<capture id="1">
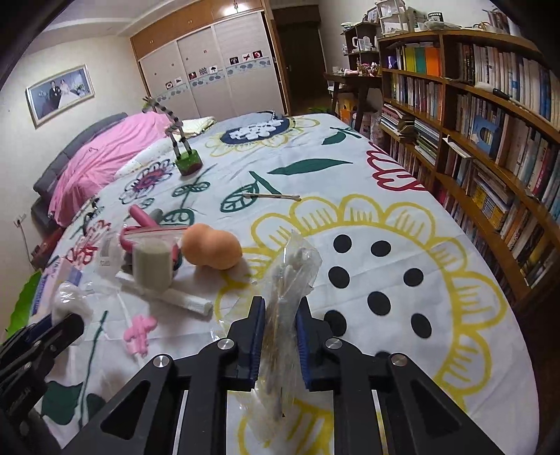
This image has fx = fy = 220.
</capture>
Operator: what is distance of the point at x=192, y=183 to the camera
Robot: about 311 mm
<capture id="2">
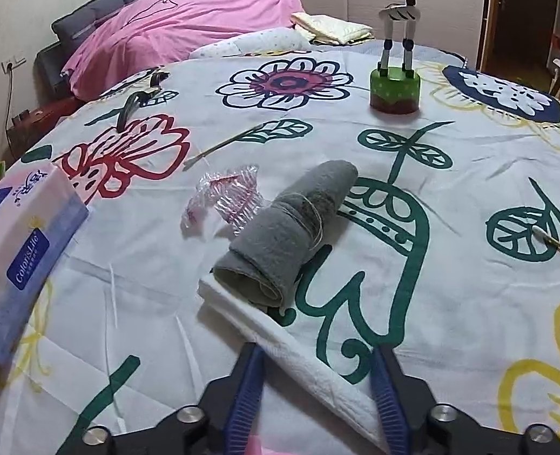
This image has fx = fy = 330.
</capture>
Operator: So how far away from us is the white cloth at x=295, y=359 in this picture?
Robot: about 117 mm
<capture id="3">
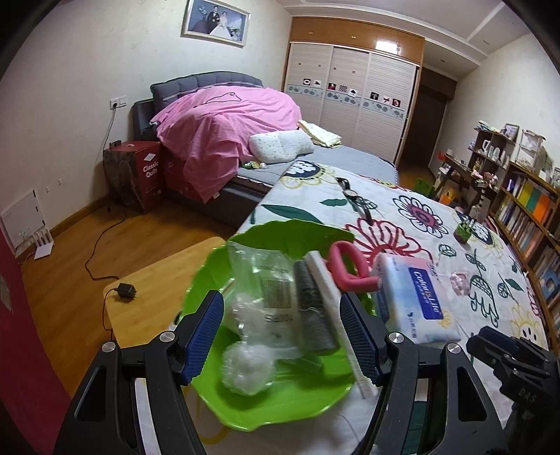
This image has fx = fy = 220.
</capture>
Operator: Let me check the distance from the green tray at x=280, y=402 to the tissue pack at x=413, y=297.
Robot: about 164 mm
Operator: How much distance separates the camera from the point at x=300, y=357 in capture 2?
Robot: about 118 mm
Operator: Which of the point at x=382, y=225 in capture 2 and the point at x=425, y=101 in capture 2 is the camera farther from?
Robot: the point at x=425, y=101 in capture 2
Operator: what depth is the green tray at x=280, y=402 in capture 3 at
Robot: about 131 mm
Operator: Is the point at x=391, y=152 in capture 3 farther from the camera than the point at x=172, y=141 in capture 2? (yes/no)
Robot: yes
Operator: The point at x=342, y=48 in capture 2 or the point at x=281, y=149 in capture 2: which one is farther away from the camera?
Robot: the point at x=342, y=48 in capture 2
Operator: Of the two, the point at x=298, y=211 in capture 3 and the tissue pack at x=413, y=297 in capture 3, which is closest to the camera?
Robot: the tissue pack at x=413, y=297 in capture 3
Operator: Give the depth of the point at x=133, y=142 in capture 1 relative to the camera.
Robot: about 1470 mm
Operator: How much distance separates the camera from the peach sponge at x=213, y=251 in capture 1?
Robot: about 171 mm
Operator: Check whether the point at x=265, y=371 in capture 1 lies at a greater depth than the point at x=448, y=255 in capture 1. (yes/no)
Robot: no
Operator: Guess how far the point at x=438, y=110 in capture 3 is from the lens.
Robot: about 3314 mm
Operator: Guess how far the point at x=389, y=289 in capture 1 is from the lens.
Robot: about 147 mm
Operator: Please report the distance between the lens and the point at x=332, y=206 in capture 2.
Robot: about 163 mm
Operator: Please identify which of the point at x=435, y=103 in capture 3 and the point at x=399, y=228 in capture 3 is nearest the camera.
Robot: the point at x=399, y=228 in capture 3
